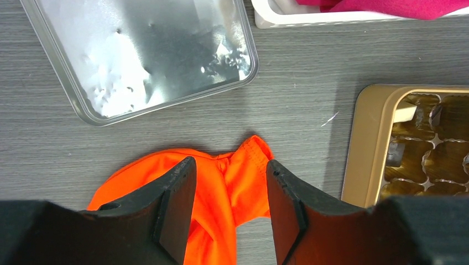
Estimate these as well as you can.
lateral offset of the silver lid from the gripper fingers? Round it.
3 in left
how far away is the orange cloth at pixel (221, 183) from the camera in this shot
Round it.
around 10 in
How far is the silver lid in front of your fingers, counting only the direction they point? Round it.
around 5 in
